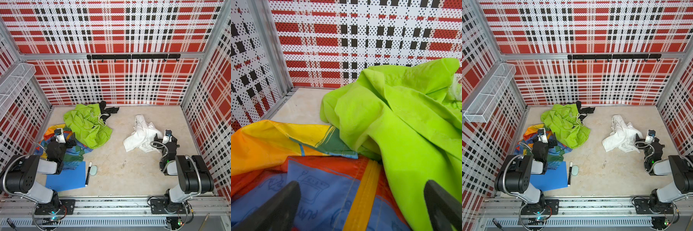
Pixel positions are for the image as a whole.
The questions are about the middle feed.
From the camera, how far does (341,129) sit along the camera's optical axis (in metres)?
0.17

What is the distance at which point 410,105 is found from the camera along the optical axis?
16.5cm

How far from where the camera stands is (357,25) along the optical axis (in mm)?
386

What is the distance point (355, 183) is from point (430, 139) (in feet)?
0.31

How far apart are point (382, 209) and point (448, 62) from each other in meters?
0.21

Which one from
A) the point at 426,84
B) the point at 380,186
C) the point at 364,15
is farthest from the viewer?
the point at 364,15

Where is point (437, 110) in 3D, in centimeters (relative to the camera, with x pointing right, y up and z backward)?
(12.4, 0.6, -16.3)

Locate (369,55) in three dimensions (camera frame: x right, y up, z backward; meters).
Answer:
(0.082, 0.190, -0.431)

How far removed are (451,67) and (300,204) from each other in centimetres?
26.1

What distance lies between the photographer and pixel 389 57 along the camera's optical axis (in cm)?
42.4

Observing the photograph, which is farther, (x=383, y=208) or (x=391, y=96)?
(x=391, y=96)

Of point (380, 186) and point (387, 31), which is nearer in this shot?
point (380, 186)

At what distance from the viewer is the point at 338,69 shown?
47.2 centimetres

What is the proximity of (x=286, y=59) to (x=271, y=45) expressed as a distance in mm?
59

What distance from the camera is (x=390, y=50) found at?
1.355 feet

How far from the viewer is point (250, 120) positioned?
38.3cm

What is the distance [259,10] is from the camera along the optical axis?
0.38 m
